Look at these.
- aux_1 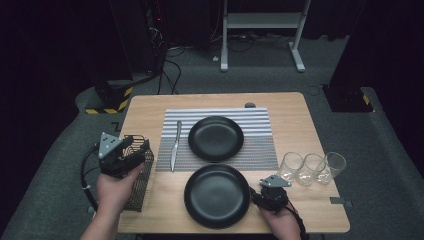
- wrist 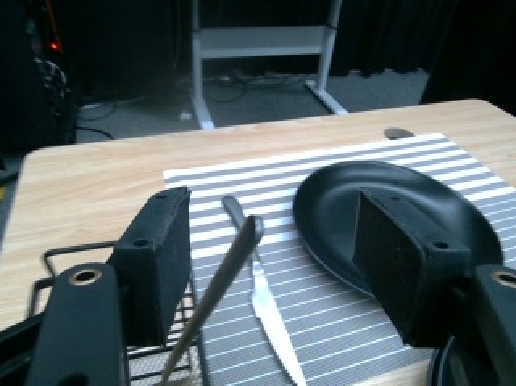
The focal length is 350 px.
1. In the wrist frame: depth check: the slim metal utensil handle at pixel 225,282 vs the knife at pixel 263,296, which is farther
The knife, it's more distant.
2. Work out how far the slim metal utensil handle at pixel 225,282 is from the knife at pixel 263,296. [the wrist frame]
Somewhere around 7.6 inches.
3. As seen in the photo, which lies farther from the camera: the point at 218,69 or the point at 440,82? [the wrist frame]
The point at 218,69, by depth.
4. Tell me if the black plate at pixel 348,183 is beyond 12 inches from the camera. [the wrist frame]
Yes.
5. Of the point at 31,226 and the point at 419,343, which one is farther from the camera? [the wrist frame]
the point at 31,226
